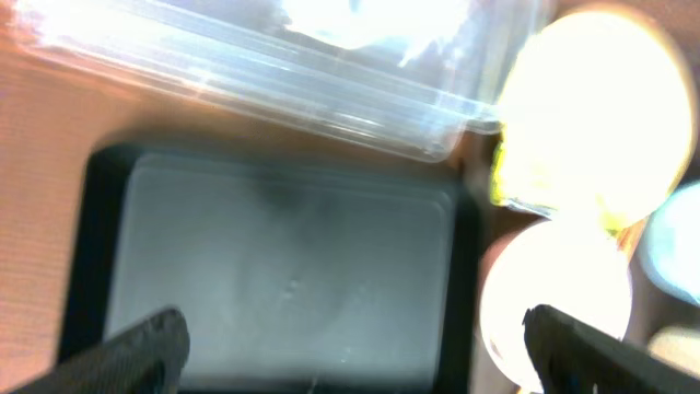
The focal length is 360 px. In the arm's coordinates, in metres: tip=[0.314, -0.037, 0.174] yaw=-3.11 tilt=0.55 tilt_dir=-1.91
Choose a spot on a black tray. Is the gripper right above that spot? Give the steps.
Black tray: at (310, 257)
Spot straight below the gripper: (299, 254)
Gap right in the picture: about 0.008 m
Gap up in the picture: about -0.002 m
Picture right, in the arm's axes = (cos(yaw), sin(yaw)) = (cos(-3.11), sin(-3.11)) = (-1.000, -0.032)
Picture up, in the arm's axes = (-sin(yaw), cos(yaw)) = (0.032, -1.000)
Move = gap right * picture right + gap up * picture up = 0.008 * (-1.000, -0.032) + (-0.002) * (0.032, -1.000) = (-0.008, 0.002) m
Goal = tip + move = (0.314, -0.037) + (-0.008, 0.002) = (0.306, -0.035) m
Length of the move = sqrt((-0.008)^2 + 0.002^2) = 0.008 m
Lined up (within 0.02 m)? 0.008 < 0.02, so yes
